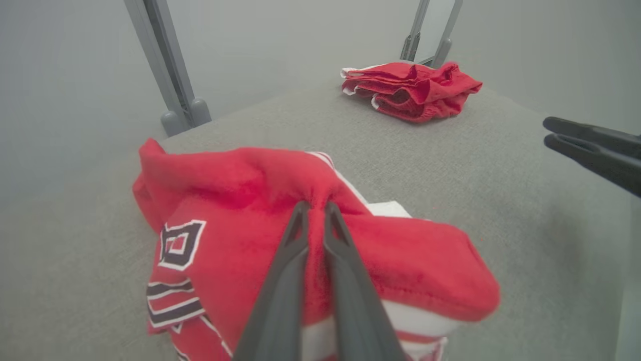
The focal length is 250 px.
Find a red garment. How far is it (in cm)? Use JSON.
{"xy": [417, 93], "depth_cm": 30.8}
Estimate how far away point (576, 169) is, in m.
0.31
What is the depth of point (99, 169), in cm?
26.2
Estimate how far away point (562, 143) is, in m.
0.17
